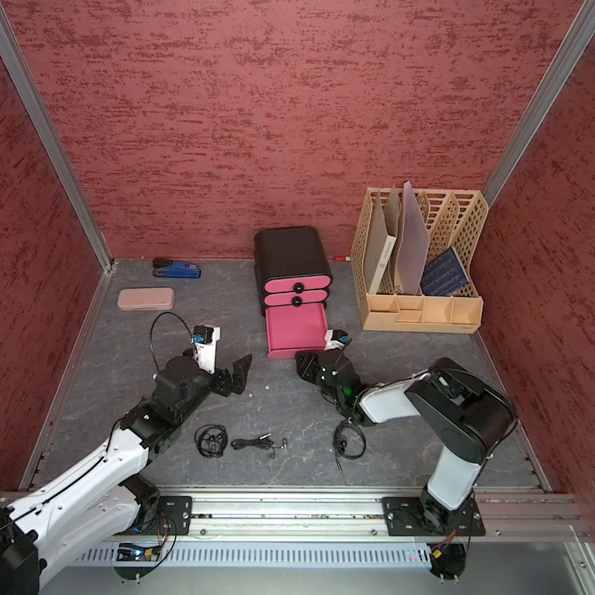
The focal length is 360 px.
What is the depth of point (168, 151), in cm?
95.7
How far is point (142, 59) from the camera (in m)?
0.79
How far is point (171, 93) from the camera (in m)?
0.84
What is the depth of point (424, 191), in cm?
105.0
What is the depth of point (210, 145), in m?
0.94
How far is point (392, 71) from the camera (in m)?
0.81
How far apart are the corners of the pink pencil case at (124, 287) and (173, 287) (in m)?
0.15
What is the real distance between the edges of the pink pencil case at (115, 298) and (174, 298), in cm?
17.9
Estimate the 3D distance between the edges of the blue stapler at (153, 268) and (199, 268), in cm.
15.3
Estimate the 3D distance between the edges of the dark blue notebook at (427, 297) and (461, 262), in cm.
13.2
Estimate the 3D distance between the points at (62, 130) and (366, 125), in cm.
77.7
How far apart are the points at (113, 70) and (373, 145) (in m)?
0.65
